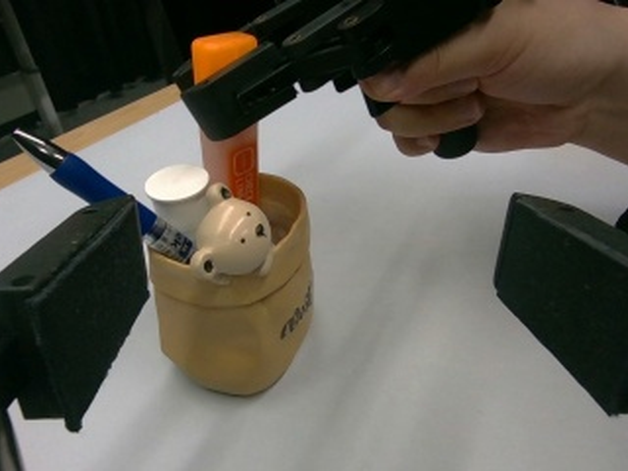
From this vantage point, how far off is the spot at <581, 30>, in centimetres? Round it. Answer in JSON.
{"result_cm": 18}
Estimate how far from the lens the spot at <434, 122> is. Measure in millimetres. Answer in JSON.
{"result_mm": 209}
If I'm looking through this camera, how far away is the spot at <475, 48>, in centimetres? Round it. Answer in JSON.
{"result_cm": 17}
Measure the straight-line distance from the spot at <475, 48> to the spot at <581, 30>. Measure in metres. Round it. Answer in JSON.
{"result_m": 0.05}
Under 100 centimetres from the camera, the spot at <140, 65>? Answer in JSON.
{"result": false}
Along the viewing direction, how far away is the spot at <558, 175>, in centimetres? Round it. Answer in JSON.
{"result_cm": 36}
